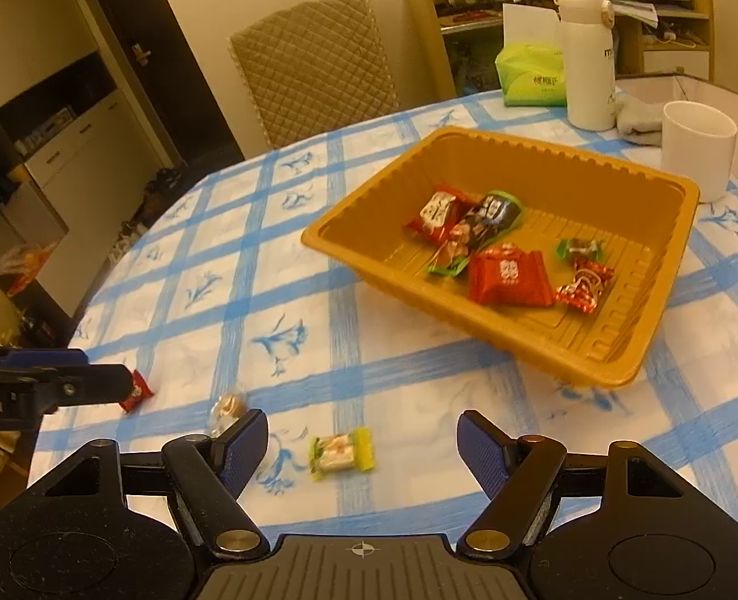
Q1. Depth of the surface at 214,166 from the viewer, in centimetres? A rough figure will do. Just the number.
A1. 281

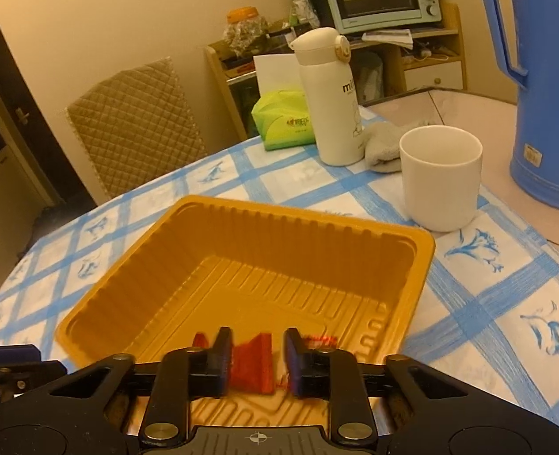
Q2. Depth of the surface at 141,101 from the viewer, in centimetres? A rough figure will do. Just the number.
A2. 104

